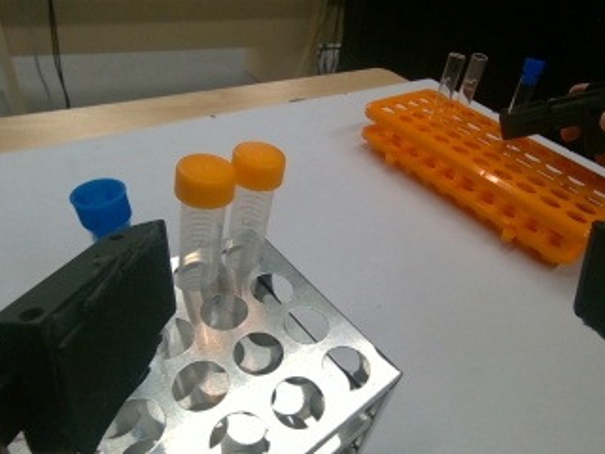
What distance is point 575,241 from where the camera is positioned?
30.3 centimetres

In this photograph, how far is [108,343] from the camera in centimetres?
6.9

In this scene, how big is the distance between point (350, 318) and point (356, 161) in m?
0.202

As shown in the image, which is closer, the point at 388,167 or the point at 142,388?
the point at 142,388

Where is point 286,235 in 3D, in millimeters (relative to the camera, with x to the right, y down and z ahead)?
(-12, 7, 320)

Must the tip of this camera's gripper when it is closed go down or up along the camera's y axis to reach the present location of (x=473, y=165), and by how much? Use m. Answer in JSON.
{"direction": "up", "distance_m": 0.062}

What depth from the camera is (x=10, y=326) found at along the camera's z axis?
56 mm

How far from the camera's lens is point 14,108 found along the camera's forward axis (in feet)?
4.692

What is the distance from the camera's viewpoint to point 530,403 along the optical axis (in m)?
0.235

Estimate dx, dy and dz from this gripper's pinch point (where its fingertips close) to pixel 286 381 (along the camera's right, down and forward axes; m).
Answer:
(-0.023, 0.048, 0.037)

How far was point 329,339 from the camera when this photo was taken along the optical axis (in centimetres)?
16.3

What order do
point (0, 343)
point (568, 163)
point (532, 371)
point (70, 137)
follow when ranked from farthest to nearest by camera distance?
point (70, 137) > point (568, 163) > point (532, 371) > point (0, 343)

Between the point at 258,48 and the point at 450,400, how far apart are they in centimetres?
177.0

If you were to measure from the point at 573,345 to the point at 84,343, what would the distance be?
31.4 centimetres

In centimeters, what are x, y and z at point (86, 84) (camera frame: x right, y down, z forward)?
(-95.6, -63.4, 188.1)

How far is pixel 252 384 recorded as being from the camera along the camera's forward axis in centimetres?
14.4

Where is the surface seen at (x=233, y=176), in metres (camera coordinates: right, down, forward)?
(-0.025, -0.018, 0.150)

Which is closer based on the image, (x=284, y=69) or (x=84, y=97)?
(x=84, y=97)

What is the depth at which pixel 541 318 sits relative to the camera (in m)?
0.289

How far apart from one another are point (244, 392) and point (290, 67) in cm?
196.4

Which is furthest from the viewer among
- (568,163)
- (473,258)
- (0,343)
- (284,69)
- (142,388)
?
(284,69)

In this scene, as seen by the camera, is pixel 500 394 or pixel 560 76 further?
pixel 560 76

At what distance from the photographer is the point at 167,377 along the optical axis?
0.143m

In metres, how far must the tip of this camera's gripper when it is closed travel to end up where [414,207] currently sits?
0.277

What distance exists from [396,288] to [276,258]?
129 millimetres

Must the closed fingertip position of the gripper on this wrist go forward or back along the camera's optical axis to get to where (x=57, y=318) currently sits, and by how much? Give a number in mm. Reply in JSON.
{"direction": "back", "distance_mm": 54}

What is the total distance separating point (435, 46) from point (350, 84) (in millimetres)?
837
